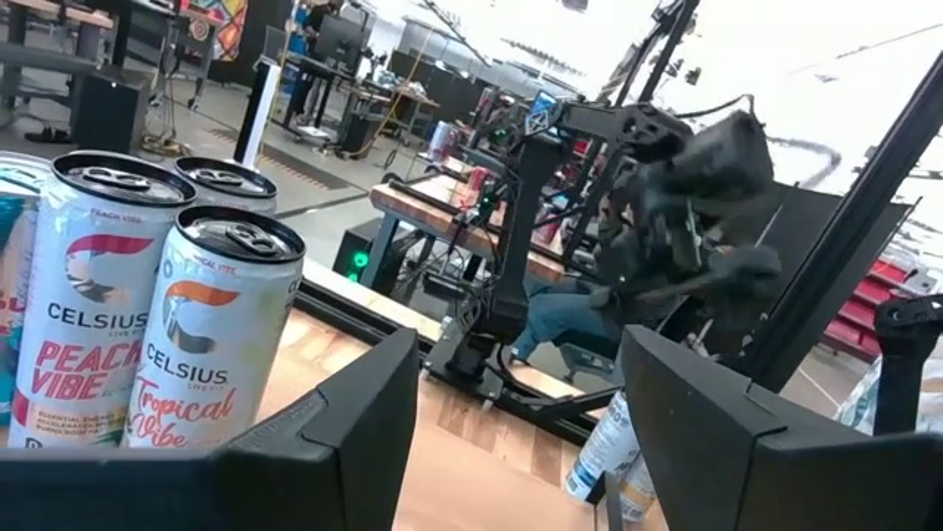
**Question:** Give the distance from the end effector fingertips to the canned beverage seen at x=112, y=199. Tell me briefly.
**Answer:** The canned beverage seen at x=112, y=199 lies roughly 183 mm from the fingertips.

